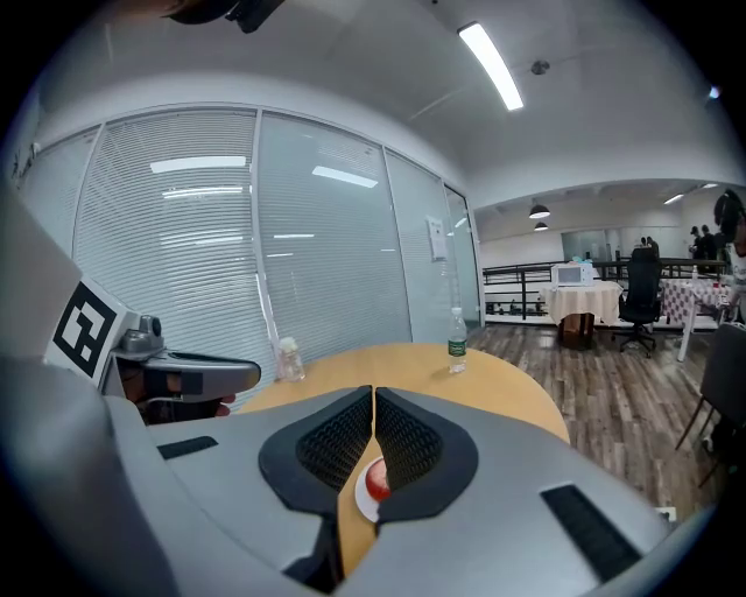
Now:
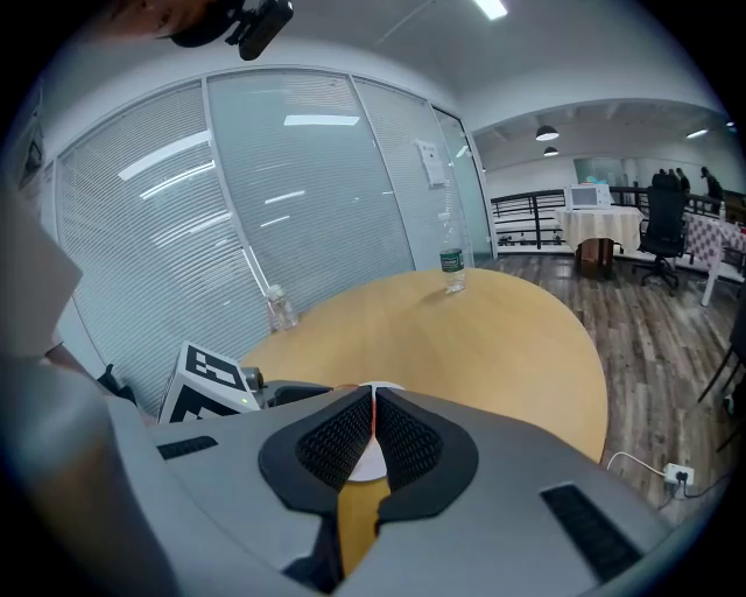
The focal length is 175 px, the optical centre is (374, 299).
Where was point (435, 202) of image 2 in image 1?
[436, 273]
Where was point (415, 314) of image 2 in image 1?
[424, 389]
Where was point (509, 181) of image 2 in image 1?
[501, 253]
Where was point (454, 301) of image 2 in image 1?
[455, 380]
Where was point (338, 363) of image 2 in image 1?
hidden
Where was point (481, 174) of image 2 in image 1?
[477, 247]
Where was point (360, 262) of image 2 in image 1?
[364, 322]
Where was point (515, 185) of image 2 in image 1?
[506, 256]
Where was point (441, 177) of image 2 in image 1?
[443, 252]
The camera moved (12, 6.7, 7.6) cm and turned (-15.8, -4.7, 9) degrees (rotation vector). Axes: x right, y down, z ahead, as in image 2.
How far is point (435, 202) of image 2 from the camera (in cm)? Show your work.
Match in image 1: (436, 273)
Lens distortion: too large to triangulate
Depth by eye ≈ 150.8 cm
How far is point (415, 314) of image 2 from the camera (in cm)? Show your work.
Match in image 1: (424, 389)
Lens distortion: too large to triangulate
Depth by eye ≈ 47.2 cm
